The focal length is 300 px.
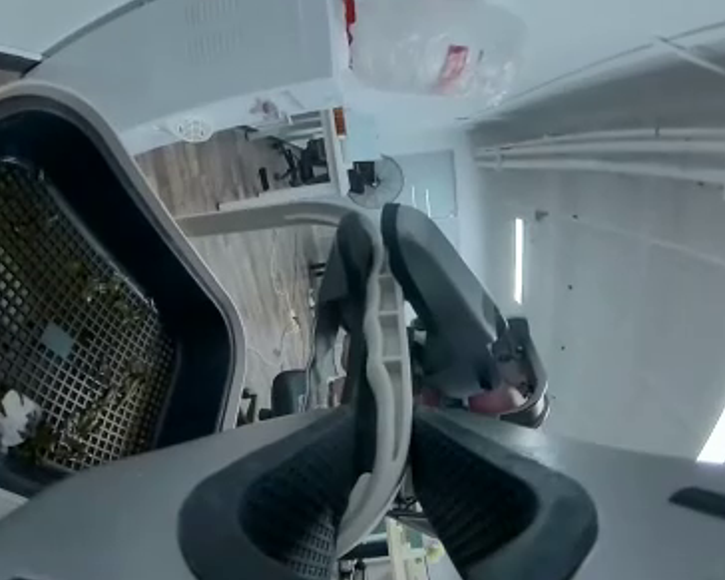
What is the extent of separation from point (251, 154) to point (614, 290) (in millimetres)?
3789

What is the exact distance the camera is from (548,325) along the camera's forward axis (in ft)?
12.46

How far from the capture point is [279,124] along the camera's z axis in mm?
1993

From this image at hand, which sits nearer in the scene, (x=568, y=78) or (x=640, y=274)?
(x=568, y=78)

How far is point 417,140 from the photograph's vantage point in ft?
11.83

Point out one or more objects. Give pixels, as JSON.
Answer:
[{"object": "perforated mesh liner", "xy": [38, 317]}]

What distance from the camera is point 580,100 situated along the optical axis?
1767 mm

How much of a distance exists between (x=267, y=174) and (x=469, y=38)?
7.314 feet

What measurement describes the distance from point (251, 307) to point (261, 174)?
1.10m

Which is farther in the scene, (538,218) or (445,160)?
(445,160)

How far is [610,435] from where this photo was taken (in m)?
2.85

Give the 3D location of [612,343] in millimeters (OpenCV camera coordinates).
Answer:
(2831, 664, 2791)

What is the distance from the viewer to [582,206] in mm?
2821

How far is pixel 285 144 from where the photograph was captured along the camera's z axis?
284.3cm

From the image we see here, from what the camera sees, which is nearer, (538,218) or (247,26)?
(247,26)

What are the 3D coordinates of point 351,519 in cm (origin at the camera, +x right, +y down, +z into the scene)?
(-0.5, 8.7, 10.0)

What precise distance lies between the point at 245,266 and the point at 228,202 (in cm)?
43.6

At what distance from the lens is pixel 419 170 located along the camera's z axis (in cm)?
375.7
